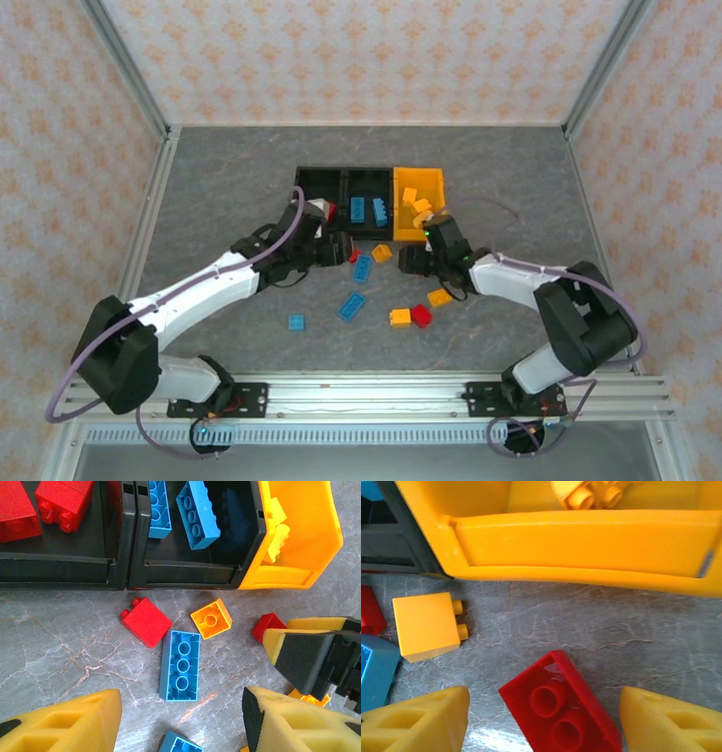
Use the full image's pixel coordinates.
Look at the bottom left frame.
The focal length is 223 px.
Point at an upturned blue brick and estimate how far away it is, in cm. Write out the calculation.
Position in the image: (180, 665)
Edges: (178, 701), (181, 631)
Size in pixels = √((181 - 178)² + (701 - 631)²) = 70 px
Actual size ≈ 6.4 cm
Distance = focal length × actual size / size in pixels = 223 × 6.4 / 70 = 20.4 cm
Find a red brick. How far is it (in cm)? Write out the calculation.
Position in the image: (146, 621)
Edges: (131, 608), (162, 637)
Size in pixels = √((162 - 131)² + (637 - 608)²) = 42 px
Actual size ≈ 3.9 cm
Distance = focal length × actual size / size in pixels = 223 × 3.9 / 42 = 20.7 cm
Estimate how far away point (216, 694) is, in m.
0.244
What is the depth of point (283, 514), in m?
0.284
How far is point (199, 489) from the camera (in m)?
0.231
